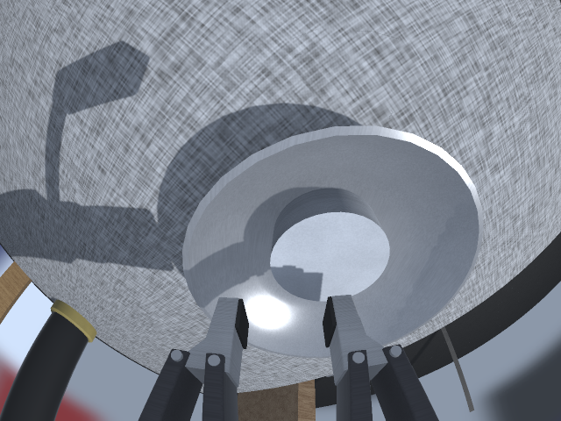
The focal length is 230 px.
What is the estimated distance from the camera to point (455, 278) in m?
0.11

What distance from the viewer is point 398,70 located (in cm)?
8.3

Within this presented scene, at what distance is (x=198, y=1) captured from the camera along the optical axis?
0.230 feet

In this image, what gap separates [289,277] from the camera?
4.38 inches

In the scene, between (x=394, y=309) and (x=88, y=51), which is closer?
(x=88, y=51)

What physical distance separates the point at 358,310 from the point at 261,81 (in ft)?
0.52

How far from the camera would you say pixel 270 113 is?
9.8 centimetres

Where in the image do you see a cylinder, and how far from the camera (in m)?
[328,246], 0.100 m

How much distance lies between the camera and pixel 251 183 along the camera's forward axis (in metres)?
0.09

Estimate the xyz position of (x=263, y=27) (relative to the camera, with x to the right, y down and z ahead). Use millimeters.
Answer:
(-7, -78, 78)

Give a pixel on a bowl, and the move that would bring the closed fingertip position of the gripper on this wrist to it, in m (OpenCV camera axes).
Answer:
[364, 166], offset (0.034, -0.068, -0.008)

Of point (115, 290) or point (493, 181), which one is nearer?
point (493, 181)

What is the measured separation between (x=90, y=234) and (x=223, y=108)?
0.495 ft

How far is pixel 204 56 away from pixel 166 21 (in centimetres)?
3.0

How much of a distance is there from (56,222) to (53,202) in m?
0.02

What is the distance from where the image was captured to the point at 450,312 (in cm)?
17.7

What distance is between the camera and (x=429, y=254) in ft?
0.39

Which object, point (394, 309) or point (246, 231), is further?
point (394, 309)

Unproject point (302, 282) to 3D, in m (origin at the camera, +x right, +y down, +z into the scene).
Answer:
(0.011, 0.036, 0.113)
